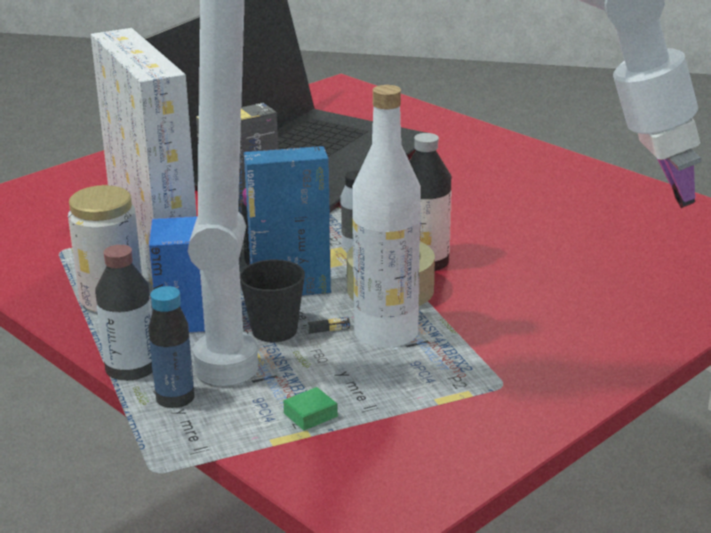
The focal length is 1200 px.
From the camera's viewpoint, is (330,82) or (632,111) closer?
(632,111)

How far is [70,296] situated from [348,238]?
37.1cm

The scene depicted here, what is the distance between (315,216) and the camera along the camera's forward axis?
1456 mm

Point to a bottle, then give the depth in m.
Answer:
(386, 233), 1.326 m

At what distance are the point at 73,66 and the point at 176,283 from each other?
136.10 inches

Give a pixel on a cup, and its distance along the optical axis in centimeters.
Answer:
(273,306), 137.5 centimeters

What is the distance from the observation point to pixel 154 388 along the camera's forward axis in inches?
52.16

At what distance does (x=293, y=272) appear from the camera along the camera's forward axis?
4.662 ft

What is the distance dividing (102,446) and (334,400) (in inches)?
51.24

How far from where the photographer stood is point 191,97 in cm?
180.3

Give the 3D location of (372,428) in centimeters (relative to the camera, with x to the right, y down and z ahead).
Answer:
(1.8, 16.9, 125.5)

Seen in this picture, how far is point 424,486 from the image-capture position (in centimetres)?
117.0

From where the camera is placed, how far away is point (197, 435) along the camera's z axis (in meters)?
1.25

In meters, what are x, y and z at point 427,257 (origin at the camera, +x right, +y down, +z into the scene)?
(0.089, -0.012, 1.491)

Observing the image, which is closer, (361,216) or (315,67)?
(361,216)

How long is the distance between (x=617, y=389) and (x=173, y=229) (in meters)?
0.54

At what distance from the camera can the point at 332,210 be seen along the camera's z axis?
1.72m

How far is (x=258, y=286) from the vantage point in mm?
1430

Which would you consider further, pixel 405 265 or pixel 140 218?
pixel 140 218
